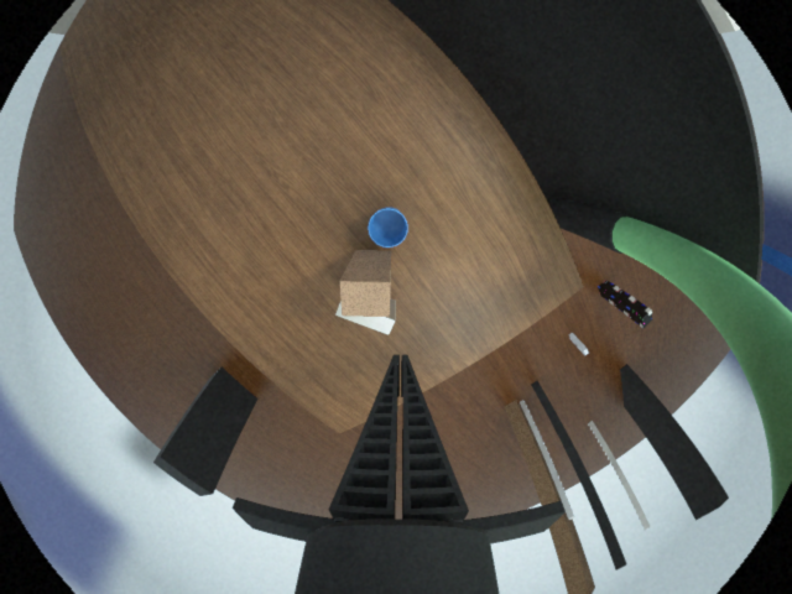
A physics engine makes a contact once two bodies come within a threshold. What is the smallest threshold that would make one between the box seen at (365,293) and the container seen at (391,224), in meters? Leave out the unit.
0.019

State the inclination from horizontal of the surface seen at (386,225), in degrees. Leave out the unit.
0

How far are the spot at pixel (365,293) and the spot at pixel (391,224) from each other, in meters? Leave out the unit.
0.167

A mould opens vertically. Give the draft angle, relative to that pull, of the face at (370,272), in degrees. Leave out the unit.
0

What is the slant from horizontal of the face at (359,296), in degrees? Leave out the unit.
0

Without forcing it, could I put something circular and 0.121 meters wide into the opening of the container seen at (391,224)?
No

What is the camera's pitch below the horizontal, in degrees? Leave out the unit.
65

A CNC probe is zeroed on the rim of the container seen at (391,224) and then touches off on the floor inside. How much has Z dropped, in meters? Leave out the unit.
0.050

